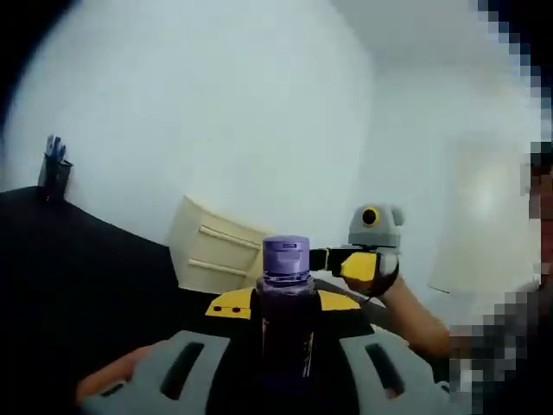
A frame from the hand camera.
What is the true 3D distance from the point at 287,99 to the point at 210,181 (mm)? Return JSON.
Answer: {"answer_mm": 407}
does the point at 218,206 exceed 400 mm in distance from the camera
Return JSON.
Answer: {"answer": true}
Estimate the distance that separates the point at 331,56 and the point at 271,197. In mm, please. Return JSON.
Answer: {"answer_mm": 836}
What depth does the camera see the point at 334,198 at (mm)? Return JSON.
Answer: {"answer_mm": 844}
What's the range from the camera to the point at 271,197 (mm)? Return JSON.
Answer: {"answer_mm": 621}
Identify whichever of the point at 379,116 and the point at 287,99 lies farther from the camera. Return JSON.
Answer: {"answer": "point at 379,116"}
